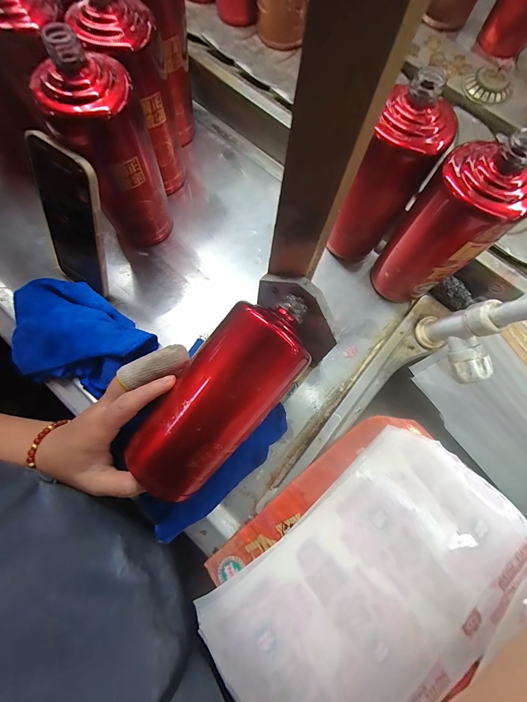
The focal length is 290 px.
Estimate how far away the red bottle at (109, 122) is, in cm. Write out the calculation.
Opposite edges: (47, 24), (162, 241)
Real size: about 28.0 cm
Size in the image = sqrt((162 - 47)^2 + (241 - 24)^2) = 246 px
Depth = focal length * real size / size in the image = 290 * 28.0 / 246 = 33.0 cm
